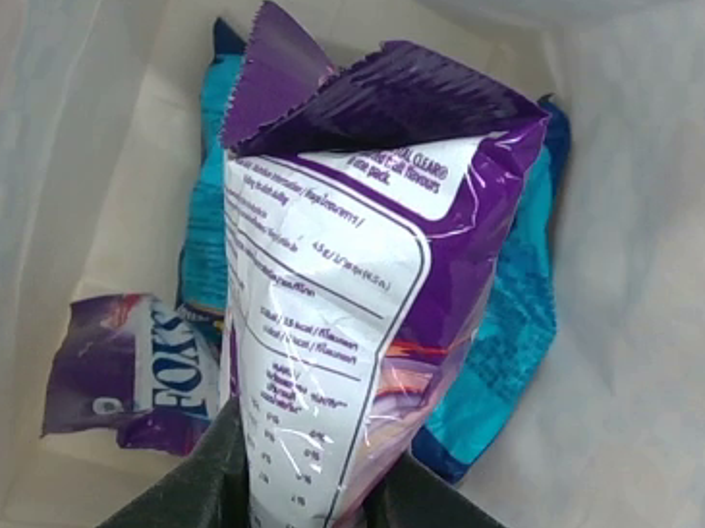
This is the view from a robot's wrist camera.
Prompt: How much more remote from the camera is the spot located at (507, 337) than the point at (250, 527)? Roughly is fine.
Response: Something like 0.23m.

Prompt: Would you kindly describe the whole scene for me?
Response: A dark gripper is holding a shiny purple packet with a white printed label above the inside of a pale, whitish container. Behind it lies bright blue-teal packaging with dark blue ends, and a smaller purple wrapper marked FOX'S rests to the left.

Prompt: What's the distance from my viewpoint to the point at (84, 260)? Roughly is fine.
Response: Roughly 0.36m from the viewpoint.

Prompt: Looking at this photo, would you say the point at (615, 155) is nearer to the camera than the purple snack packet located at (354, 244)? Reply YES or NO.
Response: NO

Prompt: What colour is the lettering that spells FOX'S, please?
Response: The lettering is dark blue or purple on a white background.

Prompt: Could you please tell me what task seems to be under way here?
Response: The gripper seems to be picking up a packet from, or placing it into, a pale container.

